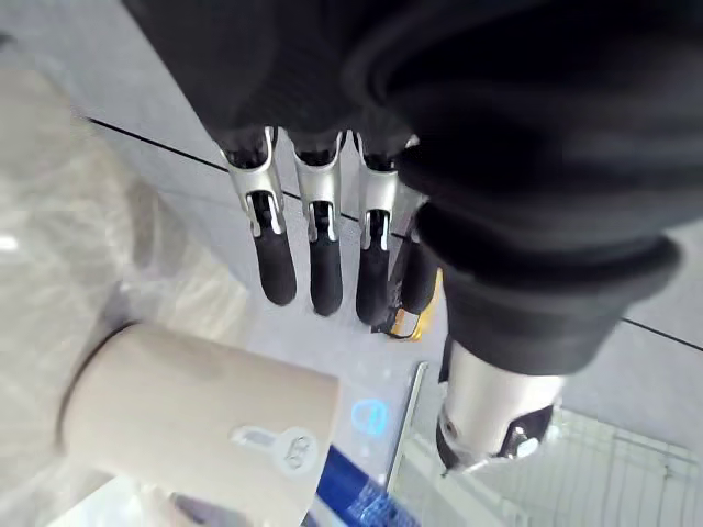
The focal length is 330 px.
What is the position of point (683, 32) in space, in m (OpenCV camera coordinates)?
(0.036, -0.027, 0.036)

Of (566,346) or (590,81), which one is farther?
(566,346)

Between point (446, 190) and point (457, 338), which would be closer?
point (446, 190)

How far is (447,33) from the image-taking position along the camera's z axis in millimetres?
47

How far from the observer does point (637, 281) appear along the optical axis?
6.2cm

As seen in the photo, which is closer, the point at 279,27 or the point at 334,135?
the point at 279,27

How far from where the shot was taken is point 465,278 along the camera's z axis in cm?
7.6

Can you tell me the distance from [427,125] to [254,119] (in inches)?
1.66

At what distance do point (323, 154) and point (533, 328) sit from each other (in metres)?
0.085

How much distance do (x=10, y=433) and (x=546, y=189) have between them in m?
0.173

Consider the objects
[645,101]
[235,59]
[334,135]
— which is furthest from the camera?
[334,135]

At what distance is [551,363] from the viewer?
0.086 m

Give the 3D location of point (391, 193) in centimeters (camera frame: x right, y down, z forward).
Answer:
(1.0, -2.8, 11.2)

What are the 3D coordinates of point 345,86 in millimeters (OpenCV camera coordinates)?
(-3, -36, 64)

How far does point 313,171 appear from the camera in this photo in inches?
4.94

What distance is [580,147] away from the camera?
48 mm

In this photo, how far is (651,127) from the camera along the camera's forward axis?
0.144ft

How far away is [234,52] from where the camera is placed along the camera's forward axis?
0.059 m

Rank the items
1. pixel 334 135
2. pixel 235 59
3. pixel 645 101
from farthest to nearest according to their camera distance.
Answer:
pixel 334 135 → pixel 235 59 → pixel 645 101

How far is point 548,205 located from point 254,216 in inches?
4.19

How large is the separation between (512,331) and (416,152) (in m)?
0.050

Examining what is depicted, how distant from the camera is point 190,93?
0.235 feet

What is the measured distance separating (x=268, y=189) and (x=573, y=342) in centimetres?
10.9
